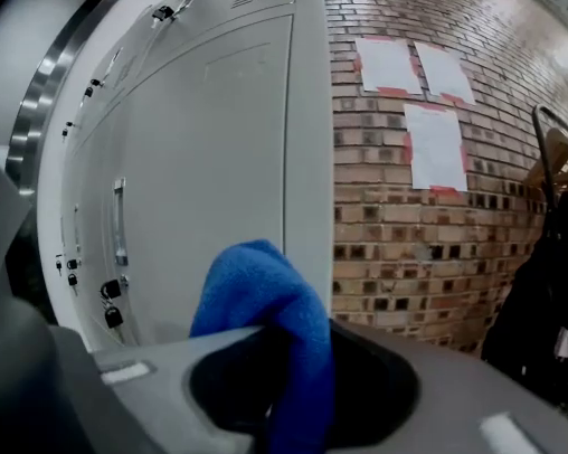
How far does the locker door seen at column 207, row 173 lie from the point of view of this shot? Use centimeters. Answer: About 12.7cm.
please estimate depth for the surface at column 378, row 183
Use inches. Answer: About 18.1in.
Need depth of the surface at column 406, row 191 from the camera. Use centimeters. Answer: About 43.4cm.
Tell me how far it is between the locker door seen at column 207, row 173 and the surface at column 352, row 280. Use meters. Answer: About 0.510m.
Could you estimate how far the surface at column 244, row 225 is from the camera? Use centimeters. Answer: About 11.9cm.
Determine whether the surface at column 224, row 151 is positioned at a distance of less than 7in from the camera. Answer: Yes.
